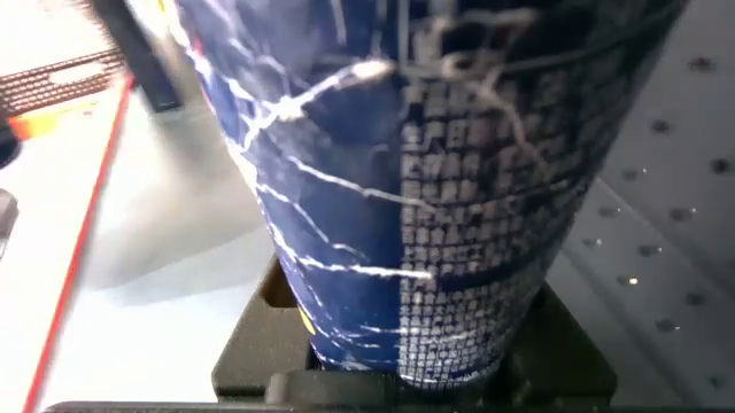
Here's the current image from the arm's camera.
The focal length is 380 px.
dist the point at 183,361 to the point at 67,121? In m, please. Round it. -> 0.67
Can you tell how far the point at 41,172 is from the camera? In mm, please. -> 572
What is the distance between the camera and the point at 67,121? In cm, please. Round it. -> 65
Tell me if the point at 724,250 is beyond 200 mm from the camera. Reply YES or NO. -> NO
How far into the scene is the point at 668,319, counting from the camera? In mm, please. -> 171
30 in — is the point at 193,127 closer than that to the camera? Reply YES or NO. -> YES
